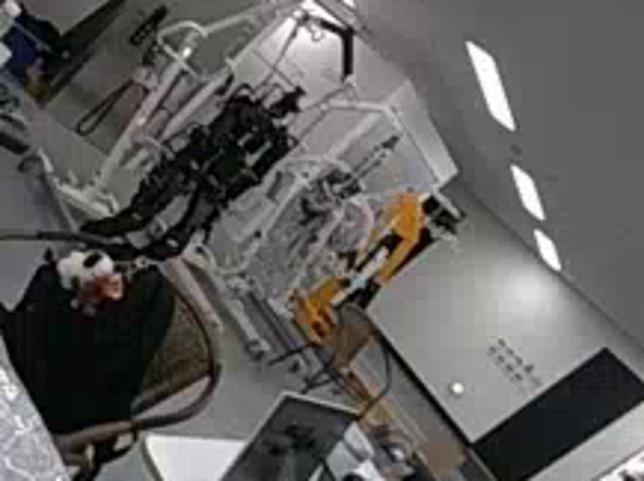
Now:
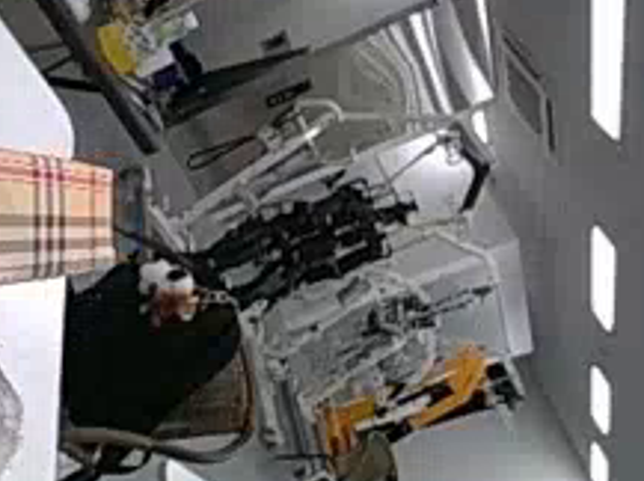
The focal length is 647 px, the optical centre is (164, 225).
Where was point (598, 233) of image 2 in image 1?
[472, 47]
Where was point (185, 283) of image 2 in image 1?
[103, 265]
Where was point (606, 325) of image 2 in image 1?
[509, 125]
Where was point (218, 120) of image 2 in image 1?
[93, 76]
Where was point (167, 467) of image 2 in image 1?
[148, 444]
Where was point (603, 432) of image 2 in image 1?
[541, 219]
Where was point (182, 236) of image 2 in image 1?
[101, 200]
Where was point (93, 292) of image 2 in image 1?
[23, 306]
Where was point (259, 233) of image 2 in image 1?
[170, 172]
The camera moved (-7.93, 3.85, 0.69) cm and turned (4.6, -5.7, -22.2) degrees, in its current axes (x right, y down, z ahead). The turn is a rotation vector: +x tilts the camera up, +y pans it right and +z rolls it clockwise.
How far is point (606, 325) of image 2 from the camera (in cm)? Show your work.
Same point in image 1: (509, 125)
Lens distortion: small
With the camera's turn undone = (509, 125) rotated by (-4.6, 5.7, 22.2) degrees = (598, 330)
Shift in x = 598 − 606 = -8 px, too small to triangulate
Depth ≈ 534.8 cm
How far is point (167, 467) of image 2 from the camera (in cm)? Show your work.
Same point in image 1: (148, 444)
Lens distortion: small
With the camera's turn undone = (148, 444) rotated by (-4.6, 5.7, 22.2) degrees = (117, 491)
Shift in x = 117 − 167 = -50 px
Pixels from centre = 117 − 164 = -47 px
Depth = (focal length × move right − pixels from centre × move ahead) / shift = (647 × (-7.93) − (-47) × 0.69) / (-50) = (-5130.71 − (-32.43)) / (-50) = -5098.28 / (-50) = 102.0 cm
